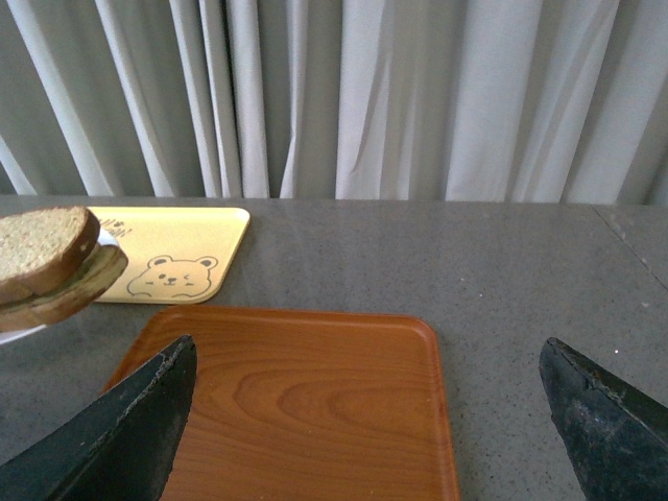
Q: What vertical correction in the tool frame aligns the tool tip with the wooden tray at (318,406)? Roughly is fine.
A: Move the gripper 230 mm down.
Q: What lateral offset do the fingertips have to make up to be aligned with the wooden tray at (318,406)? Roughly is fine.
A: Roughly 22 mm left.
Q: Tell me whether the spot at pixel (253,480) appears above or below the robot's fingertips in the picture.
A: In the picture, the spot at pixel (253,480) is below the robot's fingertips.
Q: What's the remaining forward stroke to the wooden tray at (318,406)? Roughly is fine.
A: The wooden tray at (318,406): 175 mm.
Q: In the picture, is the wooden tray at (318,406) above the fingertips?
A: No.
